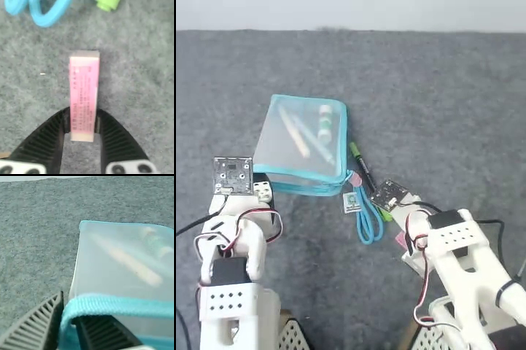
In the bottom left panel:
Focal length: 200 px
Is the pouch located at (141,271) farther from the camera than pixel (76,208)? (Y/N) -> N
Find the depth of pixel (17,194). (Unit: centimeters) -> Approximately 34.9cm.
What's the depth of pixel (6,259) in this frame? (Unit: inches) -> Estimated at 10.3in.
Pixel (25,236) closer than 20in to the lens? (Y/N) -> Y
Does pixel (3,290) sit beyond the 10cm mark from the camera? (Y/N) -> Y
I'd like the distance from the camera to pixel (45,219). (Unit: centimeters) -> Close to 30.2cm.
